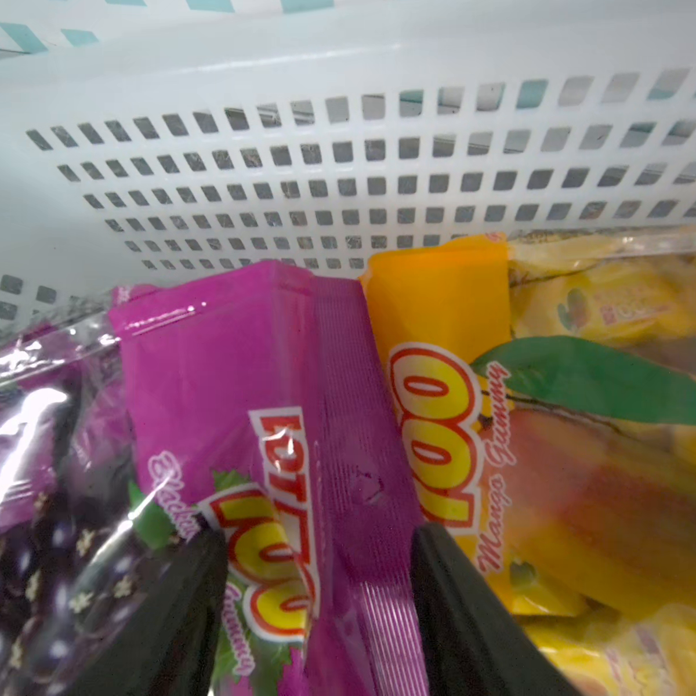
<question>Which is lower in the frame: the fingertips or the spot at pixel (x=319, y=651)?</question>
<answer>the spot at pixel (x=319, y=651)</answer>
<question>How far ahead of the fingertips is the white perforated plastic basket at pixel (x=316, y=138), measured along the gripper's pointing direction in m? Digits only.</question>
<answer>0.085</answer>
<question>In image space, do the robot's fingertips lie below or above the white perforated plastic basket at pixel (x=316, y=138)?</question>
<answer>below</answer>
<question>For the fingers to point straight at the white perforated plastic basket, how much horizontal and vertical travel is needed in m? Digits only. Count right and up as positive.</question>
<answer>(-0.002, +0.085)</answer>
